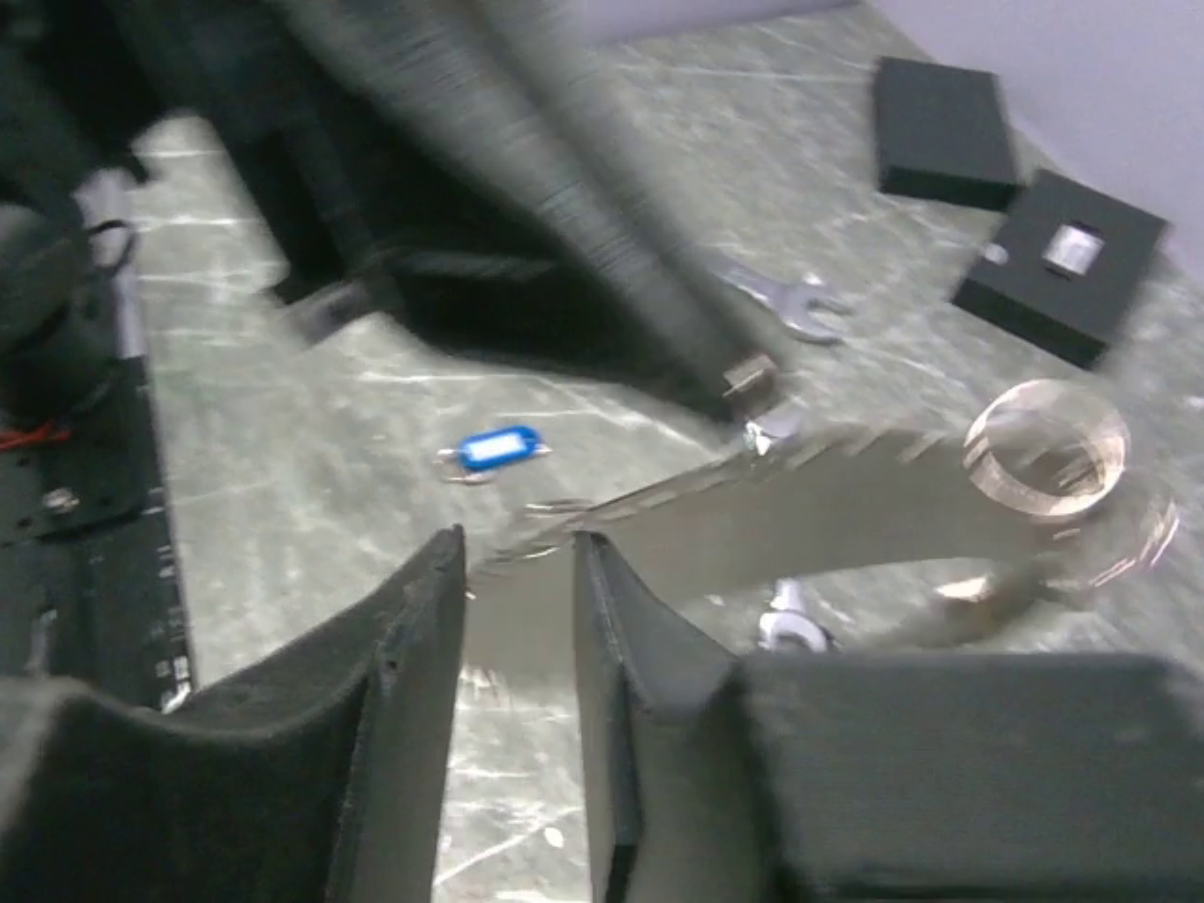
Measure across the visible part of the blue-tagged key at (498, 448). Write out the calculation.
Actual size ≈ 5.8 cm
Edges: (445, 473), (538, 430)
Size in pixels = sqrt((538 - 445)^2 + (473 - 430)^2) = 102 px
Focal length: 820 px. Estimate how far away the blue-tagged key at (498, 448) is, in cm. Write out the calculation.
Depth = focal length * actual size / size in pixels = 820 * 5.8 / 102 = 46.6 cm
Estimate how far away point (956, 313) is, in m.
0.555
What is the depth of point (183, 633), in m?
0.399
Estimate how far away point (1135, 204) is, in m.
0.617
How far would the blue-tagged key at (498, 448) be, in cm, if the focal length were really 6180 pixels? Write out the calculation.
Depth = focal length * actual size / size in pixels = 6180 * 5.8 / 102 = 351.4 cm
